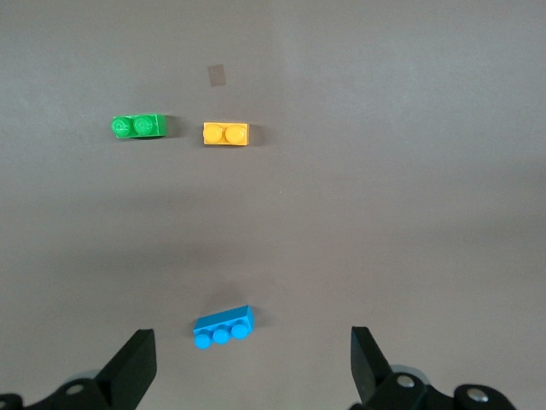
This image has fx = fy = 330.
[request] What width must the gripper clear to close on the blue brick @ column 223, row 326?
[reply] 52 millimeters
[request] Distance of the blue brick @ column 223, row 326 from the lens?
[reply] 548 millimeters
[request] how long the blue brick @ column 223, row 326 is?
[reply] 102 millimeters
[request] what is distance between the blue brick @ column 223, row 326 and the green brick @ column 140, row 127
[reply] 337 millimeters
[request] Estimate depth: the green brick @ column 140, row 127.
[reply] 456 millimeters
